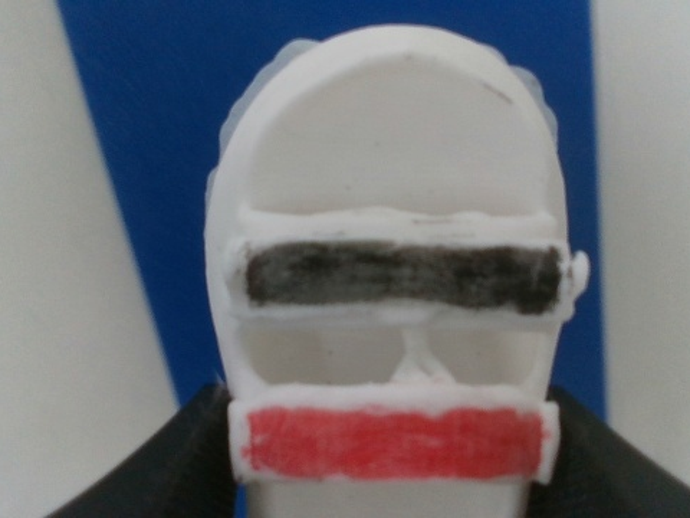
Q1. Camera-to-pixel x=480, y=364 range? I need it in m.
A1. 0.094

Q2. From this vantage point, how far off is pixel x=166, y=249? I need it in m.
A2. 0.152

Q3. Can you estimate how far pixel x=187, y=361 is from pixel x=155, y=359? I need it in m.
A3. 0.008

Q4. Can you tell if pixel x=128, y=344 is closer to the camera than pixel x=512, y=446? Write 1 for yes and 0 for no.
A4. 0

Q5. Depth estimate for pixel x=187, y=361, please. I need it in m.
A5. 0.162

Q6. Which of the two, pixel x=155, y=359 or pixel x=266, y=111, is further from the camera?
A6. pixel x=155, y=359

